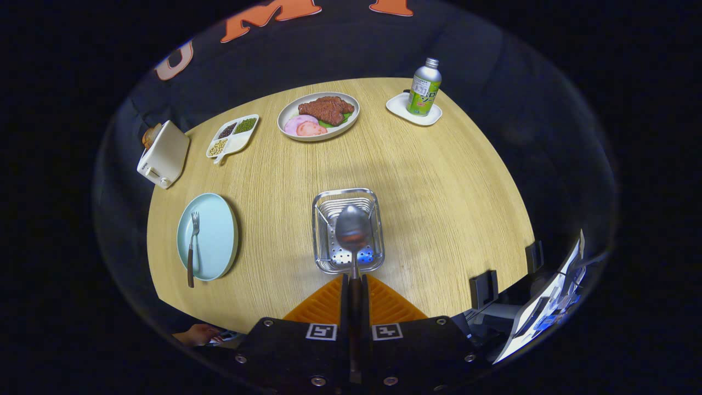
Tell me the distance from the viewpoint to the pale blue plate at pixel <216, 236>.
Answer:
The range from the camera to the pale blue plate at pixel <216, 236> is 29.2 cm.
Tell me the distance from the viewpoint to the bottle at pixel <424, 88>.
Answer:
The range from the camera to the bottle at pixel <424, 88> is 30.2 cm.
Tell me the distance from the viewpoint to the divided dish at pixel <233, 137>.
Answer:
The range from the camera to the divided dish at pixel <233, 137> is 39.3 cm.
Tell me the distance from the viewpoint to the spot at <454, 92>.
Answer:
The range from the camera to the spot at <454, 92> is 58.4 cm.
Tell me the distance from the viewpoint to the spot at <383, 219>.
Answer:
The range from the camera to the spot at <383, 219> is 30.5 cm.
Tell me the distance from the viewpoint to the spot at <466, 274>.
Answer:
The range from the camera to the spot at <466, 274> is 25.9 cm.
